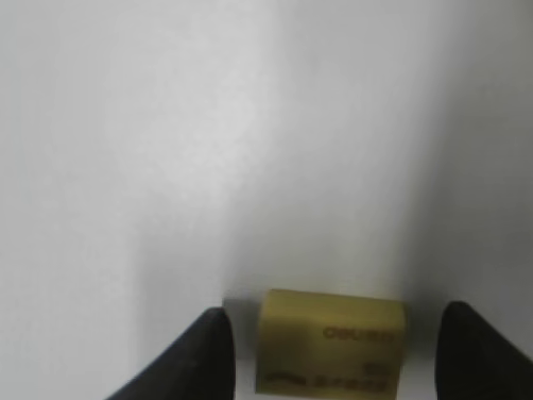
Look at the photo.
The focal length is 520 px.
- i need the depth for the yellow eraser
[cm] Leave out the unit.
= 10.9
